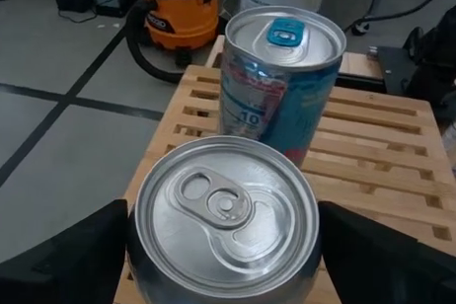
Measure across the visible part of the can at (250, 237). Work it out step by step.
Physical span ≈ 5.6 cm
Opposite edges: (128, 237), (320, 237)
Apparent span = 320 - 128 = 192 px
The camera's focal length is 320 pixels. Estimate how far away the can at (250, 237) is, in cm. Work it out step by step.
Depth = focal length · physical span / apparent span = 320 · 5.6 / 192 = 9.3 cm
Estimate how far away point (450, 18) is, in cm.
45.4
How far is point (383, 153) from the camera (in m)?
0.273
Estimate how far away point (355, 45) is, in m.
2.340
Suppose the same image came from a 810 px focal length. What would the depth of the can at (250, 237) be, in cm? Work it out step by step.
Depth = focal length · physical span / apparent span = 810 · 5.6 / 192 = 23.6 cm
